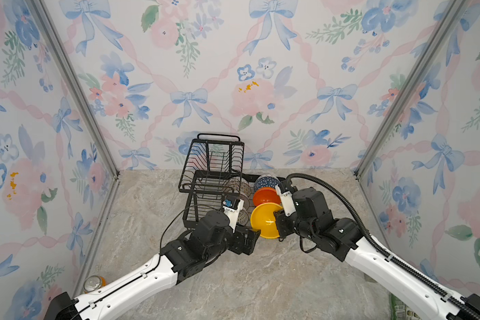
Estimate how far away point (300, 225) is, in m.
0.630
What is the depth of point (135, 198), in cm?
113.1
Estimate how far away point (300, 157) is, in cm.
121.6
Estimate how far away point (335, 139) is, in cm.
113.5
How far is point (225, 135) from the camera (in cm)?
98.3
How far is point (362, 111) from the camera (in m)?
1.030
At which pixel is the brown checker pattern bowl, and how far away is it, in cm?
(242, 186), 111.3 cm
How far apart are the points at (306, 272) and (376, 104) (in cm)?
70.9
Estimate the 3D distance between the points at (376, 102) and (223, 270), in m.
0.876
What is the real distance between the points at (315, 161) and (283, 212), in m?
0.647
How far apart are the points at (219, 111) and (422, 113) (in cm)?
72.4
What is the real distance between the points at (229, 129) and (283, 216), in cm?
55.0
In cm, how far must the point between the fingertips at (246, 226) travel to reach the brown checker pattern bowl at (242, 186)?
38.3
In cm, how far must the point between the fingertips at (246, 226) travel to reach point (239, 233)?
11.1
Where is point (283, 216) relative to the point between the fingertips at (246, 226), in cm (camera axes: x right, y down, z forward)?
9.3, -3.3, -7.2
